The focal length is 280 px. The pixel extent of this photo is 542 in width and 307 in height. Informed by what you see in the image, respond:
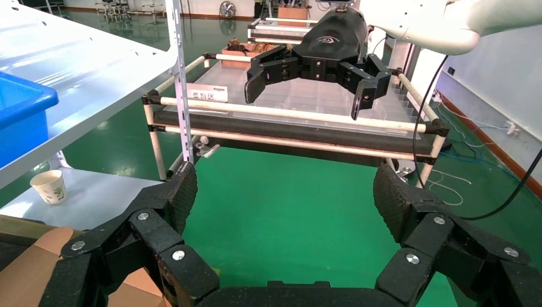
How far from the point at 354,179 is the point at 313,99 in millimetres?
622

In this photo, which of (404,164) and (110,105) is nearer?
(110,105)

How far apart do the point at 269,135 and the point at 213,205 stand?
522mm

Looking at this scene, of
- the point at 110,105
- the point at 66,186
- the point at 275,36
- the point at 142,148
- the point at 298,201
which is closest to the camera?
the point at 110,105

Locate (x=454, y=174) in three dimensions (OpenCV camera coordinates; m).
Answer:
(1.584, 0.151, 2.388)

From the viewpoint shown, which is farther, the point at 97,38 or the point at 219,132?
the point at 219,132

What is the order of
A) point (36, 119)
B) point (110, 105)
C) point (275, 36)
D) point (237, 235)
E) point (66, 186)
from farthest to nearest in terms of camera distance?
point (275, 36), point (66, 186), point (237, 235), point (110, 105), point (36, 119)

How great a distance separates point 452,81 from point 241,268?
408.3 centimetres

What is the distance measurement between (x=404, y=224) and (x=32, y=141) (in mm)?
418

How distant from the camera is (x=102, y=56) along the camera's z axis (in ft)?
1.929

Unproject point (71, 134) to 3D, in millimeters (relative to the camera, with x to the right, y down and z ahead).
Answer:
(-291, -32, 400)

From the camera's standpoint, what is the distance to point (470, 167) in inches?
97.34

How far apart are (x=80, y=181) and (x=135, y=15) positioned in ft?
18.155

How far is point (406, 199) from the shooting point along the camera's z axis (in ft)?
0.402

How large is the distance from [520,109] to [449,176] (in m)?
0.957

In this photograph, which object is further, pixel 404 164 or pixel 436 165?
pixel 436 165

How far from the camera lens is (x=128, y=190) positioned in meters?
1.044

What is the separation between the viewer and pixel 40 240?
52.4 centimetres

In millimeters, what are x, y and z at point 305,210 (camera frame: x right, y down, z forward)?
(82, 131, 685)

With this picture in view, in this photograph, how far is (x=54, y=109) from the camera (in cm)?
44.7

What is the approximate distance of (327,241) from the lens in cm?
61.0

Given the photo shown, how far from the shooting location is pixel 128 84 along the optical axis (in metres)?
0.530

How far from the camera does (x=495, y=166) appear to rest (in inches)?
98.55
